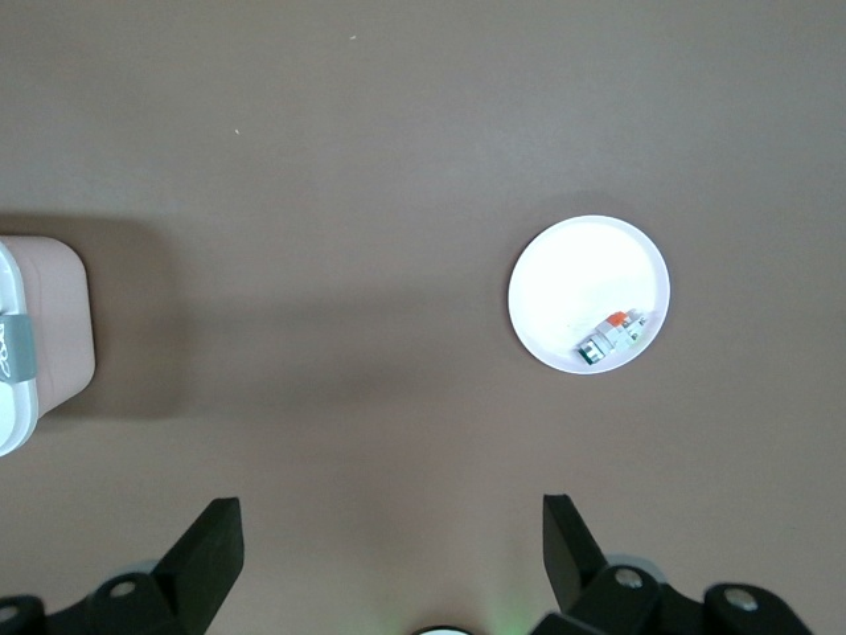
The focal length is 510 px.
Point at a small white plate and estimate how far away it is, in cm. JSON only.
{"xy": [591, 267], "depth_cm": 59.7}
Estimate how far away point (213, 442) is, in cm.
65.9
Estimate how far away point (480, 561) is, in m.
0.681
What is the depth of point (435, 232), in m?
0.598
